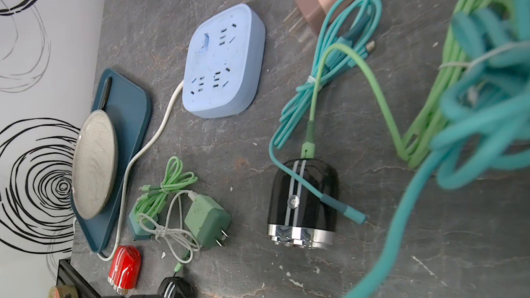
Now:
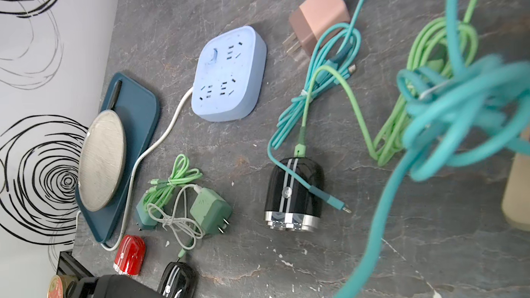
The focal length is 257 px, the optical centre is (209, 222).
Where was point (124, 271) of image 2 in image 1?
[118, 284]
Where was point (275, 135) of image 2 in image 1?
[278, 132]
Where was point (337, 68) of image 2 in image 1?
[353, 46]
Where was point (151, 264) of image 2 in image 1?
[148, 277]
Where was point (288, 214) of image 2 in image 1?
[296, 229]
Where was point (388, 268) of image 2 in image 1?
[423, 294]
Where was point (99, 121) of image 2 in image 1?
[90, 122]
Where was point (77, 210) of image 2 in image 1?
[74, 216]
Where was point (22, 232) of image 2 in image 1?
[18, 242]
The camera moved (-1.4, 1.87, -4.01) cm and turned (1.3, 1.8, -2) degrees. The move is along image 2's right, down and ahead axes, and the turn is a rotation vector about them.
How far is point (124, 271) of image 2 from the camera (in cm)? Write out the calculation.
Same point in image 1: (118, 284)
Lens distortion: small
Corrected for the turn = (118, 284) rotated by (-1.3, -1.8, 2) degrees = (106, 288)
Parallax in x = 106 - 124 = -18 px
Pixels from centre = 106 - 209 = -103 px
Depth = (focal length * move right - pixels from centre * move ahead) / parallax = (257 * (-1.4) - (-103) * (-4.01)) / (-18) = (-359.8 - 413.03) / (-18) = -772.83 / (-18) = 42.9 cm
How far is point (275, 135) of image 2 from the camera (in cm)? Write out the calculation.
Same point in image 1: (278, 132)
Lens distortion: small, but non-square pixels can throw off triangulation
Depth ≈ 28.6 cm
